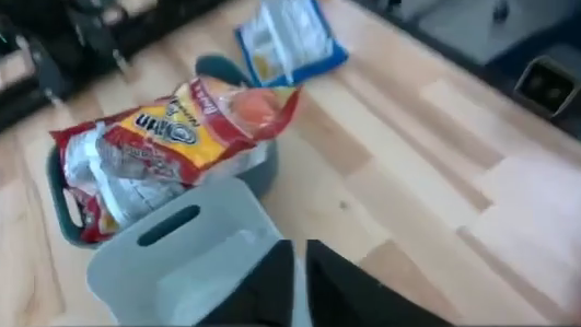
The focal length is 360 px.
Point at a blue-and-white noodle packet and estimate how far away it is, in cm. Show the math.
Position in the image: (291, 48)
Edge pixels: (244, 55), (325, 20)
Span in the image = sqrt((325 - 244)^2 + (55 - 20)^2) = 88 px
Physical span: about 10.3 cm
Depth = focal length * physical span / span in the image = 360 * 10.3 / 88 = 42.1 cm
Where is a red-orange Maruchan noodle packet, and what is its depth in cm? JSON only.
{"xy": [201, 125], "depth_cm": 27.7}
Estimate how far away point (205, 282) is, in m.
0.315
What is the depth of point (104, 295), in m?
0.267
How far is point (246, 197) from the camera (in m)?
0.270
